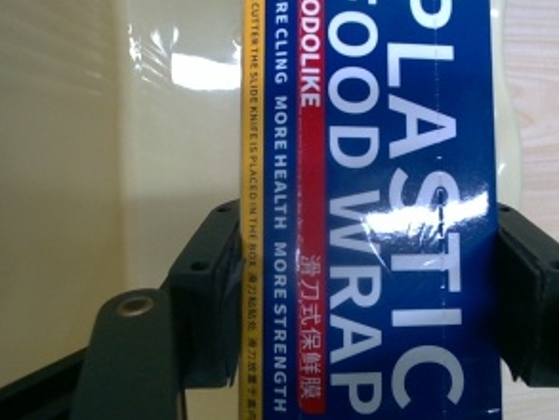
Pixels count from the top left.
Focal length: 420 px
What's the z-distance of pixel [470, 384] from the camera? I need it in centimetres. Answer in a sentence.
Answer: The z-distance from the camera to pixel [470, 384] is 8 centimetres.
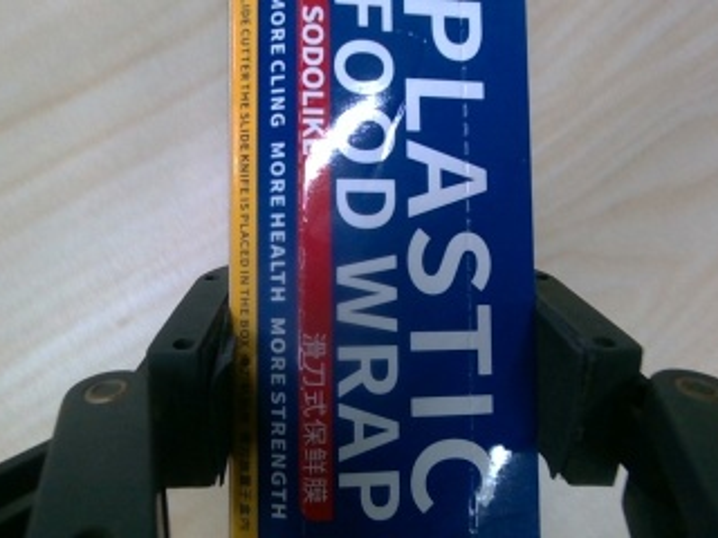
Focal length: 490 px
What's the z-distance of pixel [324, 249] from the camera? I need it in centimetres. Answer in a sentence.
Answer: The z-distance from the camera to pixel [324, 249] is 9 centimetres.
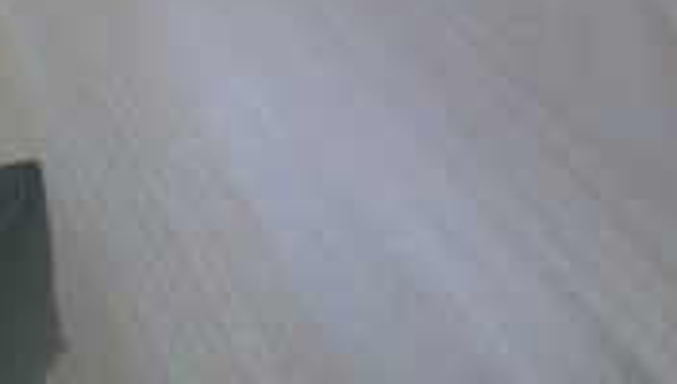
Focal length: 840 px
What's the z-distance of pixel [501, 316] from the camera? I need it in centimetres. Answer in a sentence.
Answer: The z-distance from the camera to pixel [501, 316] is 14 centimetres.
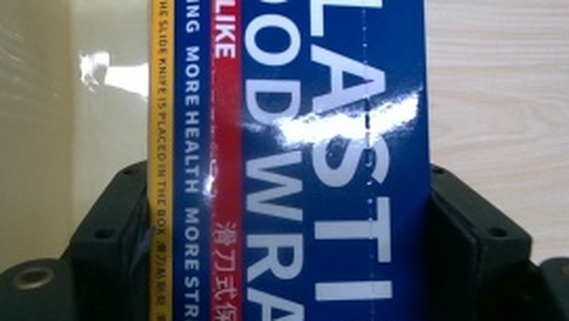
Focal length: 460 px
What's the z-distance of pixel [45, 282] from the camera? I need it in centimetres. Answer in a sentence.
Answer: The z-distance from the camera to pixel [45, 282] is 6 centimetres.
